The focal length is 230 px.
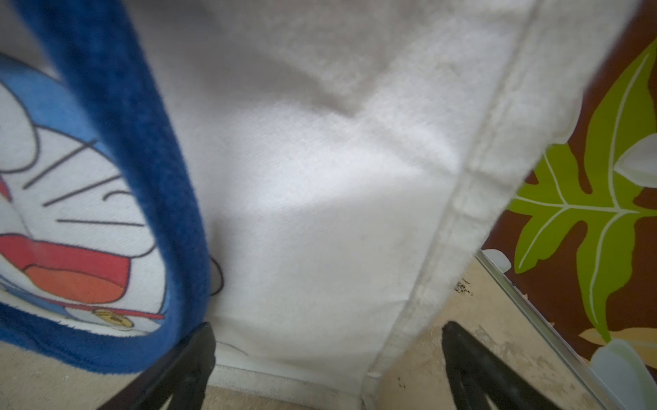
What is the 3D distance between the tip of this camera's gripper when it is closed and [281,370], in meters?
0.089

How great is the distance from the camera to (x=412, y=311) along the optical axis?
0.315ft

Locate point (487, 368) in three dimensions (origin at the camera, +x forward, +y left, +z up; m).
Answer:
(0.070, -0.048, -0.046)

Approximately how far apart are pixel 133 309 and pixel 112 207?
5.4cm

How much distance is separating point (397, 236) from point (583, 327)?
31.5cm

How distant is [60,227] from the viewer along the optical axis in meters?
0.088

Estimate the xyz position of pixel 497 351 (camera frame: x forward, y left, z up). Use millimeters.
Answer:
(198, -147, -118)

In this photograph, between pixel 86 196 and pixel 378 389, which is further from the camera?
pixel 378 389

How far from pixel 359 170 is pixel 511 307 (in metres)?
0.267

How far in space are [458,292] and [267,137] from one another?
259 millimetres

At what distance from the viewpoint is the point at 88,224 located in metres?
0.085

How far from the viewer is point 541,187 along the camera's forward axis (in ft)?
0.902

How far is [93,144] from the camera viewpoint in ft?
0.237

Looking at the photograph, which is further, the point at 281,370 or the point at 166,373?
the point at 281,370

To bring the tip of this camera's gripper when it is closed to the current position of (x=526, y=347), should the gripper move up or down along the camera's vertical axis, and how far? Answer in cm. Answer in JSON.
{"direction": "down", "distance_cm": 6.8}

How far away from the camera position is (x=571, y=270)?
0.250 m

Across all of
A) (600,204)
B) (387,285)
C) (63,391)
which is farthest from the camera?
(600,204)

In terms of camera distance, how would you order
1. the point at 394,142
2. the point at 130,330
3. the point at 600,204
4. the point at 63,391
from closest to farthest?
the point at 394,142, the point at 130,330, the point at 63,391, the point at 600,204

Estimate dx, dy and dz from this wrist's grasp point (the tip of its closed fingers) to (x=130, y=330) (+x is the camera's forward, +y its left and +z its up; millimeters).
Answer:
(26, 105, -12)

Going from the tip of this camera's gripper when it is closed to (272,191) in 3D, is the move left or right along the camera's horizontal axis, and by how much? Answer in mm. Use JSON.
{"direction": "left", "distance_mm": 17}

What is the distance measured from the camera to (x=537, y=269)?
0.283 m

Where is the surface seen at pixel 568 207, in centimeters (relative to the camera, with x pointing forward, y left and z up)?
(24.9, -26.2, -0.3)

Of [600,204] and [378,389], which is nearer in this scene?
[378,389]

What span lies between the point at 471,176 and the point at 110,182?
11.3 cm

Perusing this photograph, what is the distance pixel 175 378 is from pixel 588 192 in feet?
1.167

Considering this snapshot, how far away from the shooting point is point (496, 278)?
0.269 m

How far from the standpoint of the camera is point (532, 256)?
28.9cm
